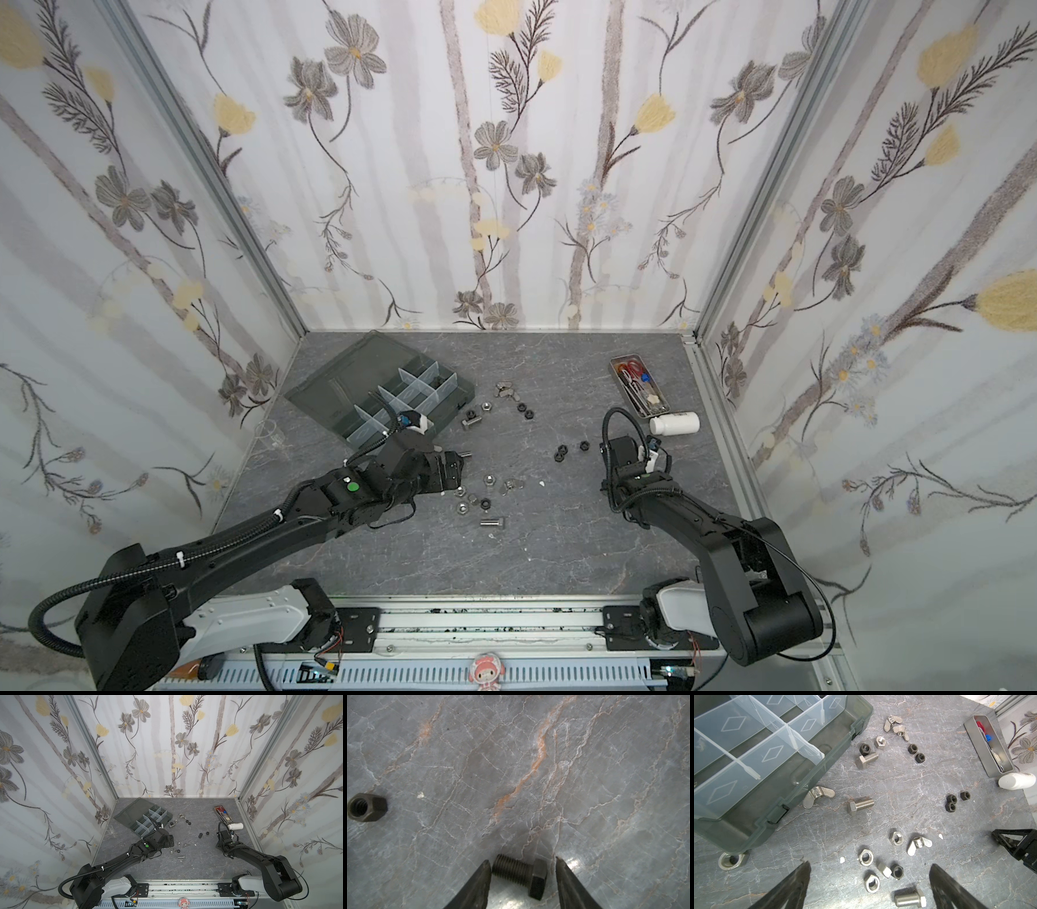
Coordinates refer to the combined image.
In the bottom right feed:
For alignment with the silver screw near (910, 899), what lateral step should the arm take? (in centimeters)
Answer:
7.1cm to the right
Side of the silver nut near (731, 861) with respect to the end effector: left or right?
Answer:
left
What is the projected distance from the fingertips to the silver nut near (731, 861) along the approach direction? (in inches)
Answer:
1.9in
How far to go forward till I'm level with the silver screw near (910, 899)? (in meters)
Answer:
0.051m
